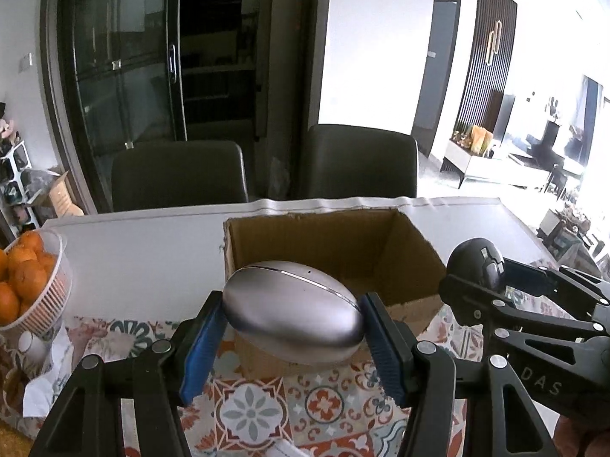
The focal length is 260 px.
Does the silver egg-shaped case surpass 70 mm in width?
No.

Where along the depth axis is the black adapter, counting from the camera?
Approximately 134 mm.

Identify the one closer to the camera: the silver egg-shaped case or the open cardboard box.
The silver egg-shaped case.

